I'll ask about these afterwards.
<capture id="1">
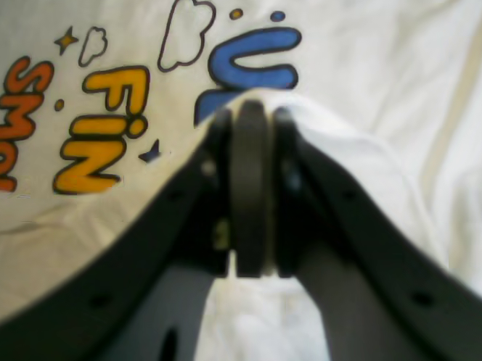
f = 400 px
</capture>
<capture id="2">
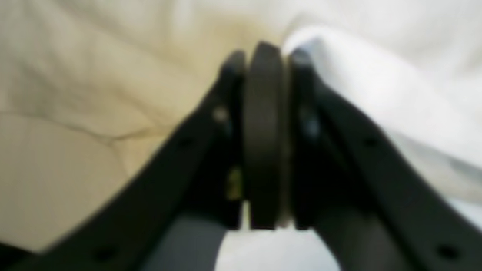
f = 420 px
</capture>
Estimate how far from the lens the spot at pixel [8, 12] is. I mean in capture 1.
37.5cm.
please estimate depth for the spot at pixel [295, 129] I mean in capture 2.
9.5cm.
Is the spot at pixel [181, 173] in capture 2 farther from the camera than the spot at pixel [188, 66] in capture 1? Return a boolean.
False
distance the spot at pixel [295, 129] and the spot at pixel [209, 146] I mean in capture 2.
2.1cm.
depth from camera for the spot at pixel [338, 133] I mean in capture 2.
8.7cm.
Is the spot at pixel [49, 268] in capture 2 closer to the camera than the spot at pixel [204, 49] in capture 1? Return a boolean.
True
